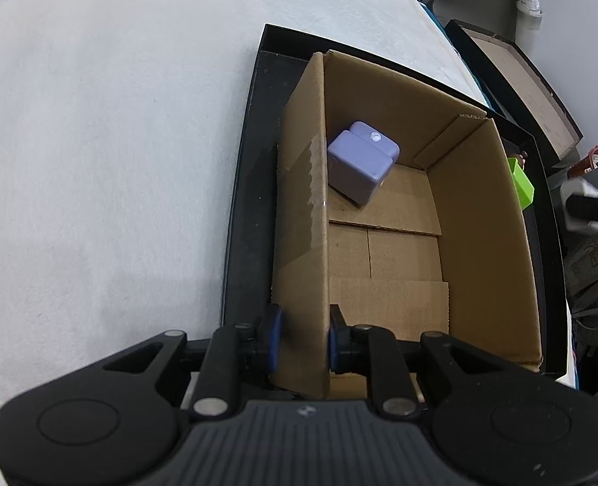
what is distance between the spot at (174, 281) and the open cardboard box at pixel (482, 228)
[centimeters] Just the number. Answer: 22.2
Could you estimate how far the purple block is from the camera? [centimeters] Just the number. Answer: 21.2
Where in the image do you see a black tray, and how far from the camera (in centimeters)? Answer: (244, 206), 23.3 centimeters
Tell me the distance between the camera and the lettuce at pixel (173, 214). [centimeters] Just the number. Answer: not in the image
